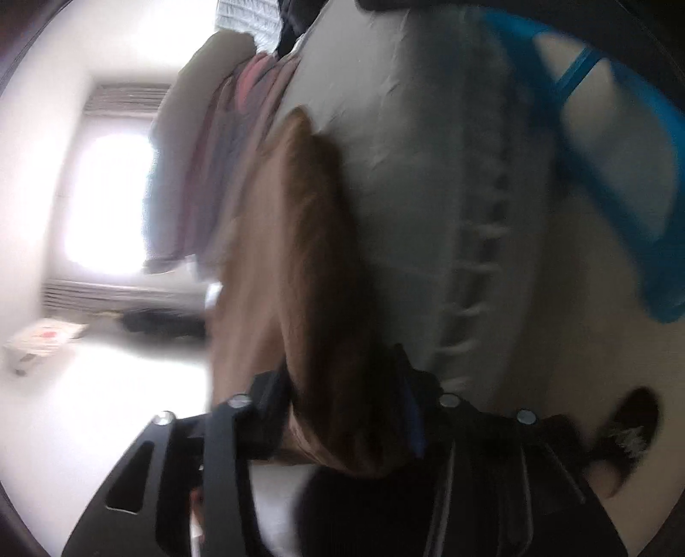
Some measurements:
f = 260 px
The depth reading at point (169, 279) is 2.37 m.
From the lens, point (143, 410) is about 1.23 m away.
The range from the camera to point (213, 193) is 0.80 m.
